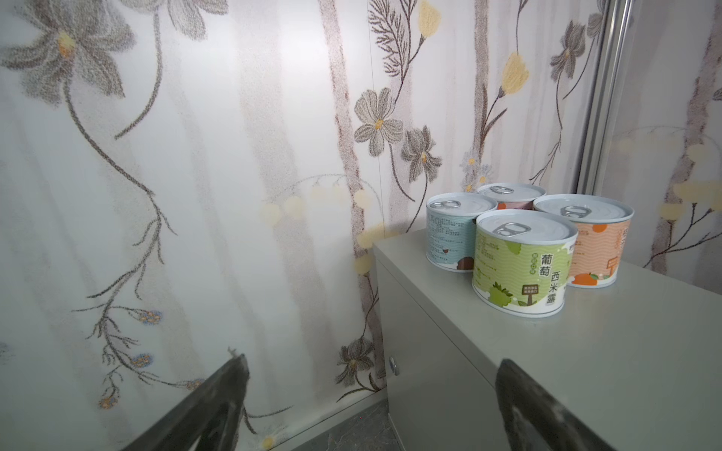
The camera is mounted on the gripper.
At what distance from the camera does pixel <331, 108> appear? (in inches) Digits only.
15.3
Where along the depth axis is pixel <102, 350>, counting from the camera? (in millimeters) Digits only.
332
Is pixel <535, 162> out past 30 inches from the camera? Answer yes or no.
no
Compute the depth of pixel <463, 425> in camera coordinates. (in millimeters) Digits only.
225
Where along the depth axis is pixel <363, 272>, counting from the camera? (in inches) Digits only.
19.2
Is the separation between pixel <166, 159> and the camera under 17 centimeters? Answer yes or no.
no
